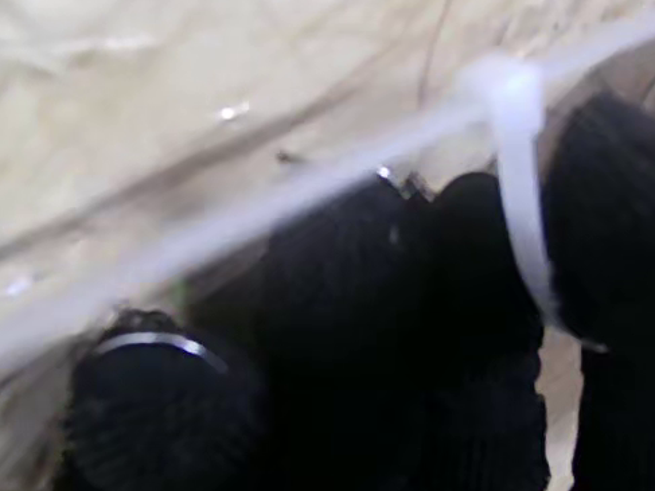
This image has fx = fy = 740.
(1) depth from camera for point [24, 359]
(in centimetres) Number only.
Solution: 8.6
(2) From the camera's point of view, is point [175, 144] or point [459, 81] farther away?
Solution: point [459, 81]
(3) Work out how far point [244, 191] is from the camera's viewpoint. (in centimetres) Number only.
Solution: 9.5
